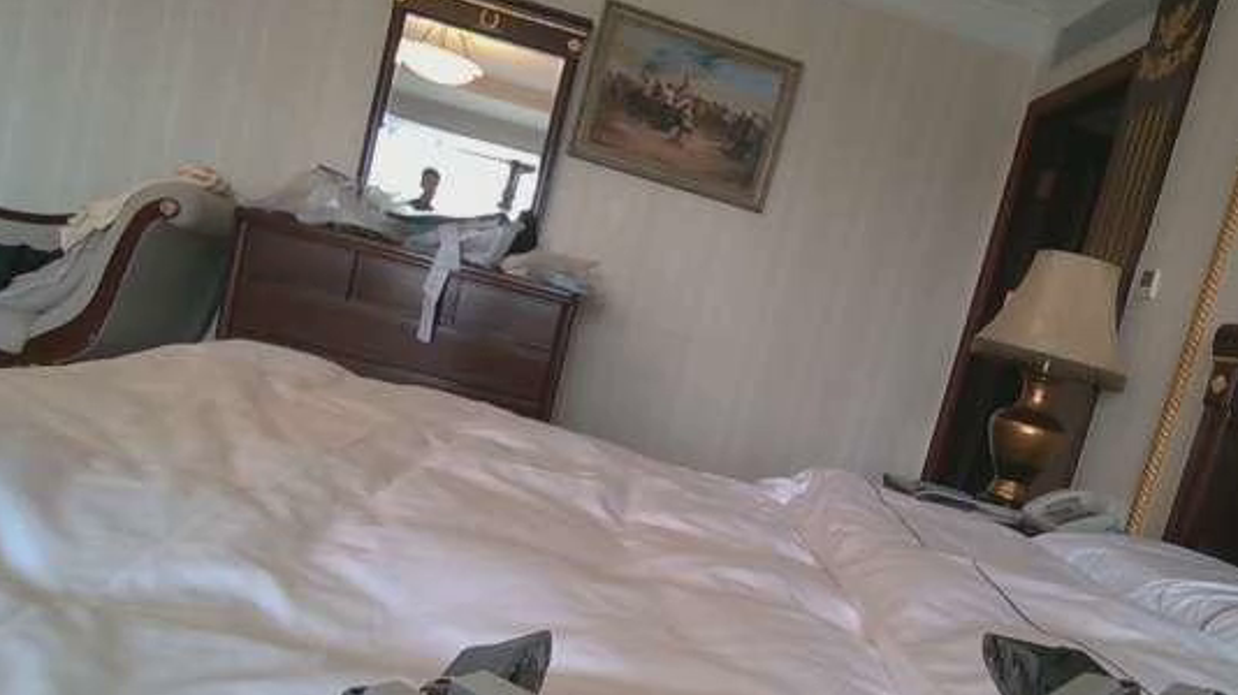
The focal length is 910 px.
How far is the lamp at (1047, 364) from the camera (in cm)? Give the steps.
True size ≈ 59.2 cm
Edges: (1042, 251), (1052, 459)
Size in pixels = √((1052 − 1042)² + (459 − 251)²) = 208 px
Distance = focal length × true size / size in pixels = 910 × 59.2 / 208 = 259.0 cm
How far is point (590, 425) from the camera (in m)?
3.803
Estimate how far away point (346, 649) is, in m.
0.604
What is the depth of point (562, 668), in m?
0.663
